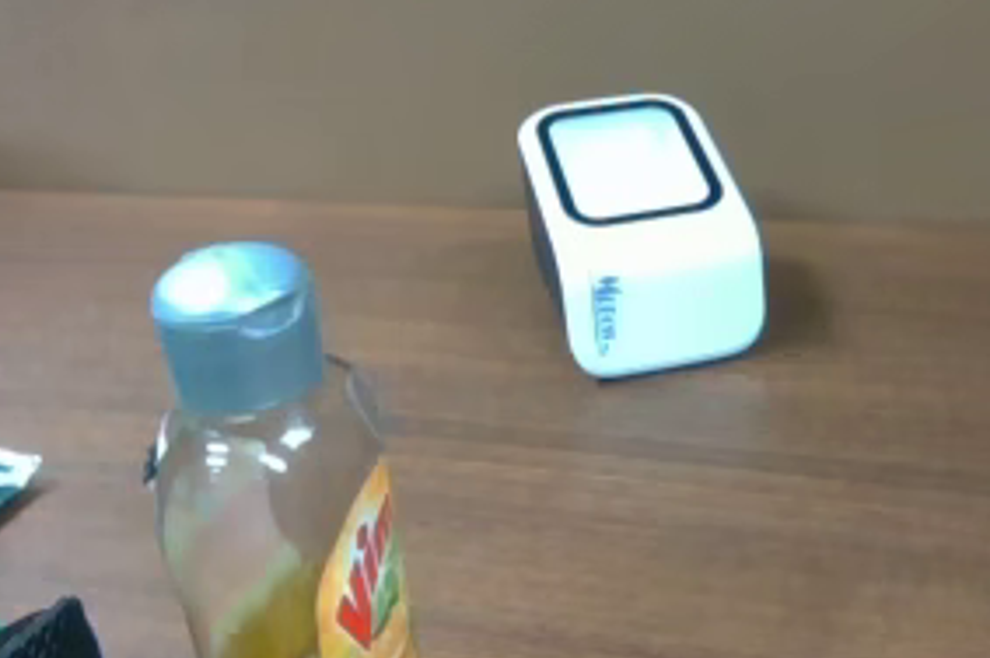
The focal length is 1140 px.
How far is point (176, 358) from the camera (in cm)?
22.1
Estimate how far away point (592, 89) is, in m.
0.624
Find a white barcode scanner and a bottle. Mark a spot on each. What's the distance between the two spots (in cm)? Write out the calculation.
White barcode scanner: at (645, 232), depth ≈ 48.3 cm
Bottle: at (274, 481), depth ≈ 22.6 cm
Difference in the image plane ≈ 9.2 cm
Depth difference = 48.3 − 22.6 = 25.7 cm
Straight-line distance = √(difference in the image plane² + depth difference²) = √(9.2² + 25.7²) = 27.3 cm
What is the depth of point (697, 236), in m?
0.483
